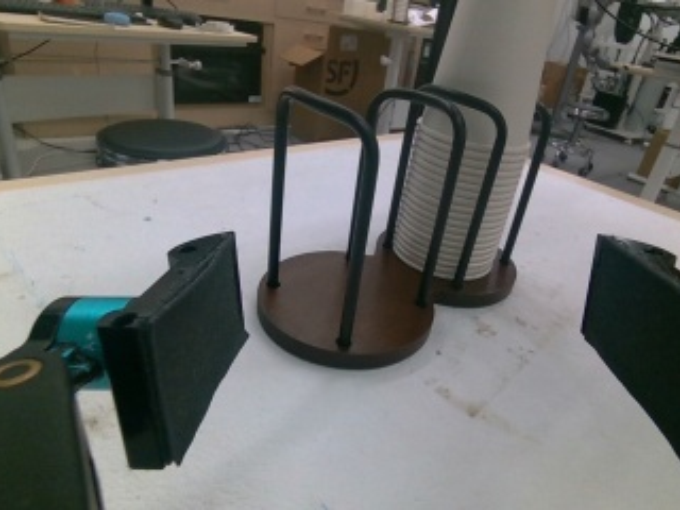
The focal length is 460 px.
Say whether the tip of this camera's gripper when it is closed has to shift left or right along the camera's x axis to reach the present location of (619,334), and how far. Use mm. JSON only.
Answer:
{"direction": "right", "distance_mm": 38}

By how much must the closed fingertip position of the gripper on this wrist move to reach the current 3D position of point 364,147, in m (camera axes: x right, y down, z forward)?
(-0.008, -0.050, 0.076)

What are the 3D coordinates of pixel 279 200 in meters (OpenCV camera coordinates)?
(-0.032, -0.029, 0.252)

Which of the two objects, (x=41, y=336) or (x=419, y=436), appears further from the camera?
(x=419, y=436)

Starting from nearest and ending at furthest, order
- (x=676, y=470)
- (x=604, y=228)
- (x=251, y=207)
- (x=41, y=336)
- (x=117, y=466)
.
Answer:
(x=41, y=336) → (x=117, y=466) → (x=676, y=470) → (x=251, y=207) → (x=604, y=228)

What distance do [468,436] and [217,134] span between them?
1258mm

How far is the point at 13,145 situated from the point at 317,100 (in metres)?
1.786

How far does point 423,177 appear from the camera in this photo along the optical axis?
292 millimetres

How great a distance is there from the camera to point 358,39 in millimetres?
2671

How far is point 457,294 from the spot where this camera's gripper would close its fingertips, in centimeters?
19.8

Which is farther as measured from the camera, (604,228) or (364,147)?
(604,228)

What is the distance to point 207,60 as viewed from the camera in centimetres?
262.9

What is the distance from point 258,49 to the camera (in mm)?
2785

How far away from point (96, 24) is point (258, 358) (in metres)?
1.528

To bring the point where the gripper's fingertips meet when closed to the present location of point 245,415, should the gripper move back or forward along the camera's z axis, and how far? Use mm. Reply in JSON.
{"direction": "forward", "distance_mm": 94}

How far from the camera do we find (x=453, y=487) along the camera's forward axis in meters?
0.184

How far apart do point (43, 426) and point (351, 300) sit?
17.5 centimetres

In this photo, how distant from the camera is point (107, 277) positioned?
287mm

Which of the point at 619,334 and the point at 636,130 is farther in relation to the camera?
the point at 636,130

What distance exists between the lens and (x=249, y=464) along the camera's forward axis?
0.184m

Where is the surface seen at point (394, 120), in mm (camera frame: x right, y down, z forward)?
(297, -730, 2471)

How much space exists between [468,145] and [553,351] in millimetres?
136

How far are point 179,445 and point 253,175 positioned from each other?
16.73 inches

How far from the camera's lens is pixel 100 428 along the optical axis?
192mm

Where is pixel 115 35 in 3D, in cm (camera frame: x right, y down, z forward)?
(-64.9, -64.0, 137.2)

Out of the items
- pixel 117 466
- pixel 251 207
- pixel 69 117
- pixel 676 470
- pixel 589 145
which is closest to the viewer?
pixel 117 466

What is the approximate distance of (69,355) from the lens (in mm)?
76
